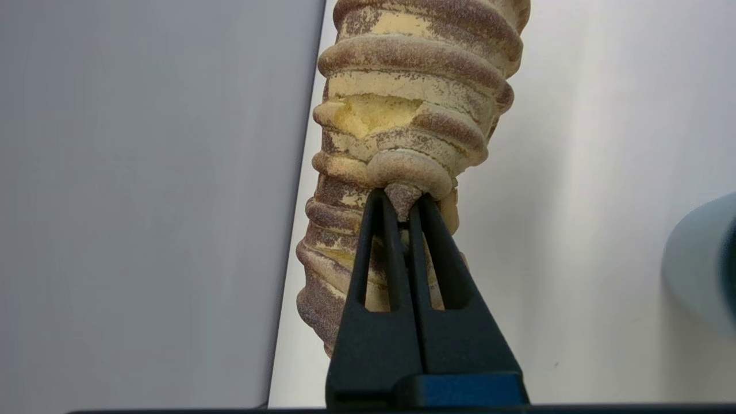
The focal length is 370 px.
From the lens, the long bread at [402, 104] is about 11 cm away.
The long bread at [402, 104] and the point at [180, 393] are 27 cm apart.
Between the point at [575, 368] and the point at [184, 249], the more distant from the lens is the point at [184, 249].
Between the point at [319, 34] and the point at [540, 77], the one that lies farther from the camera is the point at [319, 34].
Of the two, the point at [180, 393] and the point at [64, 354], the one nearest the camera is the point at [64, 354].
